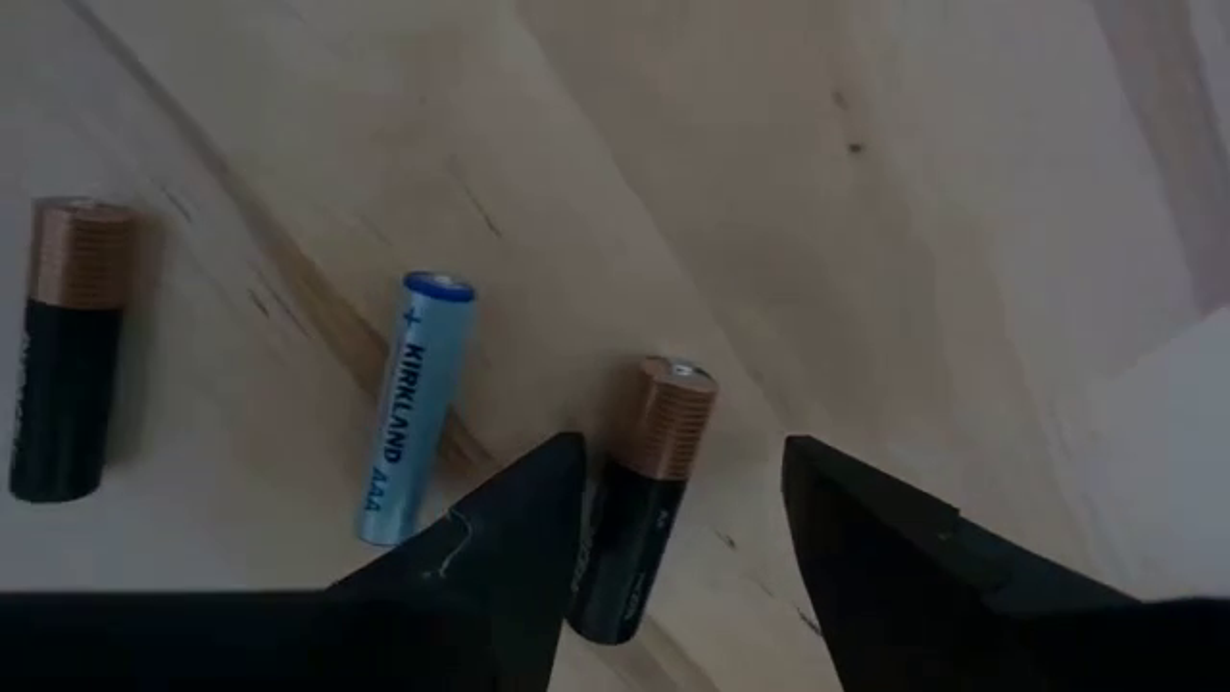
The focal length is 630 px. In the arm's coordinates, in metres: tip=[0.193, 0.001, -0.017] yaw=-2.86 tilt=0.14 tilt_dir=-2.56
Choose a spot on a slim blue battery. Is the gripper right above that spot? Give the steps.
Slim blue battery: pixel (406, 406)
Going straight down, the gripper lands at: (682, 455)
Offset right in the picture ≈ -0.043 m
Offset up in the picture ≈ 0.016 m
Picture right, in the arm's axes = (cos(yaw), sin(yaw)) = (cos(-2.86), sin(-2.86)) = (-0.961, -0.278)
Picture up, in the arm's axes = (-sin(yaw), cos(yaw)) = (0.278, -0.961)
Move = offset right × picture right + offset up × picture up = -0.043 × (-0.961, -0.278) + 0.016 × (0.278, -0.961) = (0.046, -0.003) m
Goal = tip + move = (0.193, 0.001) + (0.046, -0.003) = (0.239, -0.002) m
Distance to move = √(0.046² + (-0.003)²) = 0.046 m
Lined up (within 0.02 m)? 0.046 ≥ 0.02, so no
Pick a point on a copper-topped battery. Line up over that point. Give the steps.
Copper-topped battery: pixel (644, 502)
Going straight down, the gripper lands at: (682, 455)
Offset right in the picture ≈ -0.009 m
Offset up in the picture ≈ -0.001 m
Picture right, in the arm's axes = (cos(yaw), sin(yaw)) = (cos(-2.86), sin(-2.86)) = (-0.961, -0.278)
Picture up, in the arm's axes = (-sin(yaw), cos(yaw)) = (0.278, -0.961)
Move = offset right × picture right + offset up × picture up = -0.009 × (-0.961, -0.278) + (-0.001) × (0.278, -0.961) = (0.008, 0.003) m
Goal = tip + move = (0.193, 0.001) + (0.008, 0.003) = (0.201, 0.004) m
Distance to move = √(0.008² + 0.003²) = 0.009 m
Already lined up (within 0.02 m)? 0.009 < 0.02, so yes
